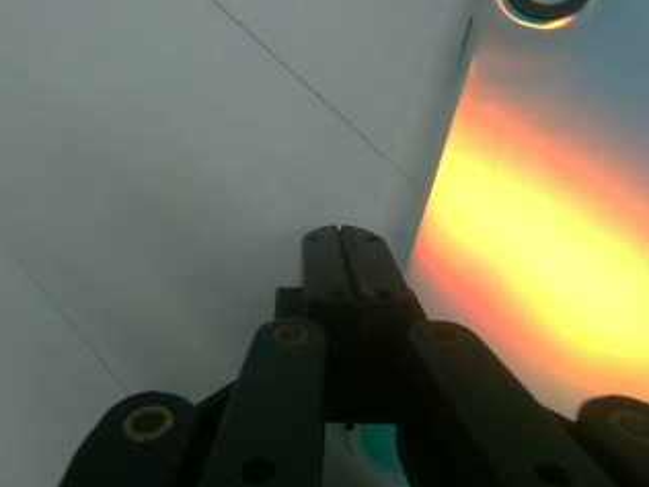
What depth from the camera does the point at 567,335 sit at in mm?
109

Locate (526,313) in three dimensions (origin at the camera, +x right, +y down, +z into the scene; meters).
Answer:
(0.048, 0.017, 0.110)

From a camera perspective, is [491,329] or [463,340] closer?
[463,340]

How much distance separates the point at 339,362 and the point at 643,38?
0.111 meters

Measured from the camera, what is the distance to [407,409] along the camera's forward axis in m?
0.072

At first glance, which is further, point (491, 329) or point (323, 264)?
point (491, 329)

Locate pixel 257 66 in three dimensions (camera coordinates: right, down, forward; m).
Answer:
(-0.019, -0.049, 0.122)

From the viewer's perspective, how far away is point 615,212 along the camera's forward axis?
11.0 centimetres

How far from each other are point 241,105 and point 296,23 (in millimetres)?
27

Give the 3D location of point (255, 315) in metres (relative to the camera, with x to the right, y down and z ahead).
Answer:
(-0.018, 0.019, 0.116)

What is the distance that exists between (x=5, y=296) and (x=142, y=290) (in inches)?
1.67

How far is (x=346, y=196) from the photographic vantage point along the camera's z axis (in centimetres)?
11.7

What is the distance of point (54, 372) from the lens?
11.9 cm

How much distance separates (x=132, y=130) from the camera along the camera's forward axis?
12.4 centimetres

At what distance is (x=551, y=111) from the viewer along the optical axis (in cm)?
11.4

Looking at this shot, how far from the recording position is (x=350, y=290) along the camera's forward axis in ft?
0.253

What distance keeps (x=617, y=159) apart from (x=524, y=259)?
0.108 ft

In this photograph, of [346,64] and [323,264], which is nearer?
[323,264]

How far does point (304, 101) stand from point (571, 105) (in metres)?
0.067

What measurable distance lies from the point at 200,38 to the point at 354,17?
0.044m

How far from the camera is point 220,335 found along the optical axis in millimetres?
116
